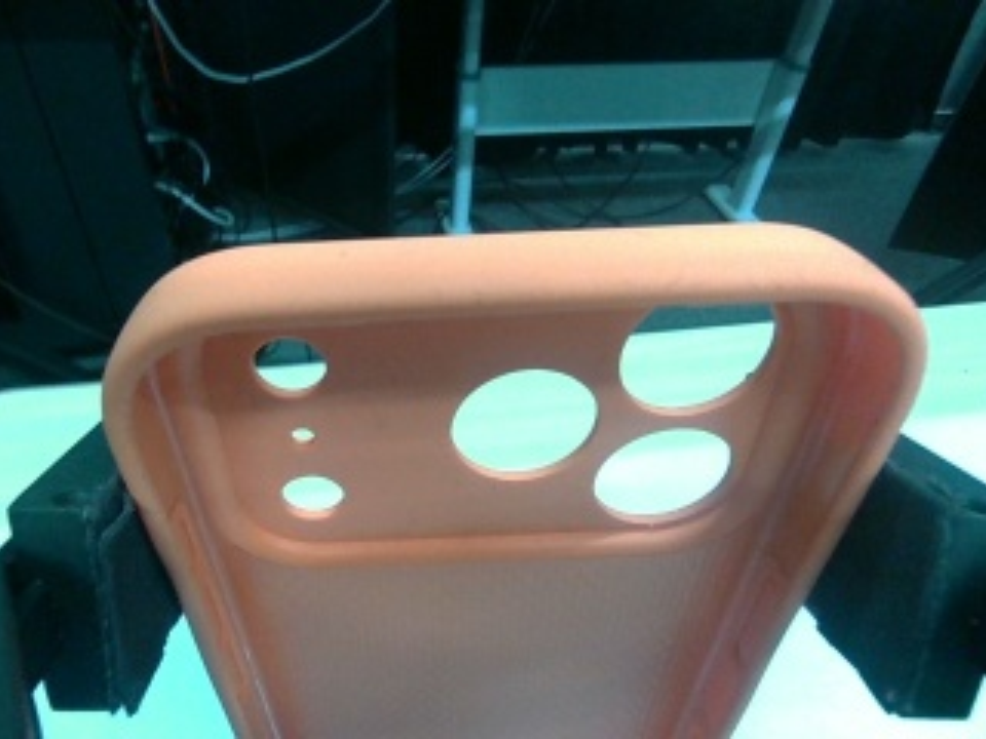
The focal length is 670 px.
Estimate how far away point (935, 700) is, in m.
0.069
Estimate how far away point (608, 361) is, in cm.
7.0
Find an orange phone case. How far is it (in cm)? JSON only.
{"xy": [506, 509], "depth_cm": 8.3}
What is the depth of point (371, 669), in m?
0.098
